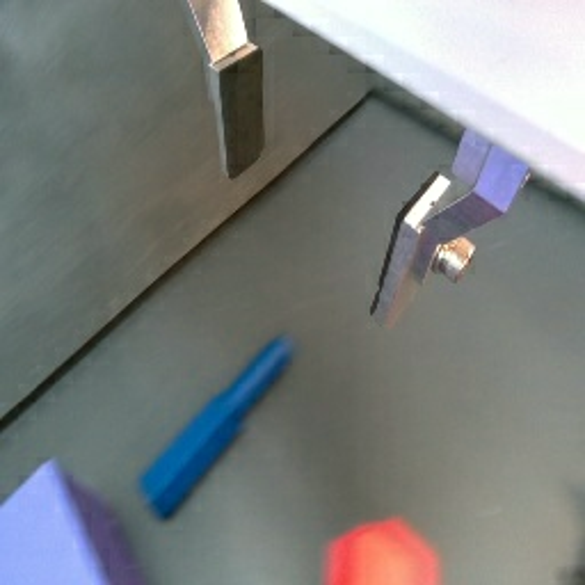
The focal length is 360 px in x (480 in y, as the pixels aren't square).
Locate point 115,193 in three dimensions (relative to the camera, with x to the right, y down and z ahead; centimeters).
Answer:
(-11.9, -5.4, 25.0)

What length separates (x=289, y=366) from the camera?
0.234m

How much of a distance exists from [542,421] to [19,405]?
12.79 inches

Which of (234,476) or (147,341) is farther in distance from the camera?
(147,341)

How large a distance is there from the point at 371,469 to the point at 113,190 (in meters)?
0.217

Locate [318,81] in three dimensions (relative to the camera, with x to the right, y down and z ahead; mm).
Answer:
(31, -151, 334)

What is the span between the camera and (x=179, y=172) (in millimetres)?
272

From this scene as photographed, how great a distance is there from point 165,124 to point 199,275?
0.289 ft

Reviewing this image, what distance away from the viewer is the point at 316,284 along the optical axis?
0.264m

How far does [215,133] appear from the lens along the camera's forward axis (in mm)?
286

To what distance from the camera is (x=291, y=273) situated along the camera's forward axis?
270 mm

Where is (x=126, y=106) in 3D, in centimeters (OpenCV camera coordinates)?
(-11.3, -10.1, 25.3)

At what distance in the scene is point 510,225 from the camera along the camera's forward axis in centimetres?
28.1

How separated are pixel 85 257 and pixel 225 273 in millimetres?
95

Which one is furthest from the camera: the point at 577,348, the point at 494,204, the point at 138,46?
the point at 138,46

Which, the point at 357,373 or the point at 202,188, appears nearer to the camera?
the point at 357,373

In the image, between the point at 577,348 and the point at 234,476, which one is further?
the point at 577,348

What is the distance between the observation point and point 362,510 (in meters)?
0.190

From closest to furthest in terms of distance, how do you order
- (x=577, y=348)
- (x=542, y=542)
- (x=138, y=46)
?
(x=542, y=542) → (x=577, y=348) → (x=138, y=46)

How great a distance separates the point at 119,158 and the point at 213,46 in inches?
6.44

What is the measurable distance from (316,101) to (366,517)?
0.879ft

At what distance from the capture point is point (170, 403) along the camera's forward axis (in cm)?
22.6

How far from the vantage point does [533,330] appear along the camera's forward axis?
0.236 meters
